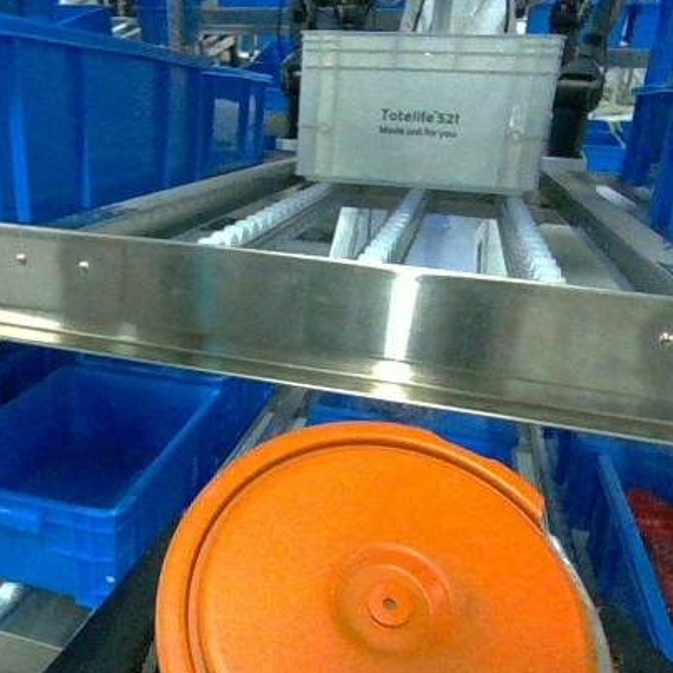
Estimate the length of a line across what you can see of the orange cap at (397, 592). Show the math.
Actual span ≈ 4.2 cm
Endpoints: (157, 592), (585, 592)
Span in pixels = 585 − 157 = 428 px
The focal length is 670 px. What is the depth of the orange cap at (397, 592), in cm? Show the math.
Distance = focal length × actual span ÷ span in pixels = 670 × 4.2 ÷ 428 = 6.6 cm
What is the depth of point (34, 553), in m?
0.924
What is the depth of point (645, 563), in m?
0.813
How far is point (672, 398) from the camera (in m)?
0.443
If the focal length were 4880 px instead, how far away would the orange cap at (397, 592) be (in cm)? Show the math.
Distance = focal length × actual span ÷ span in pixels = 4880 × 4.2 ÷ 428 = 47.9 cm
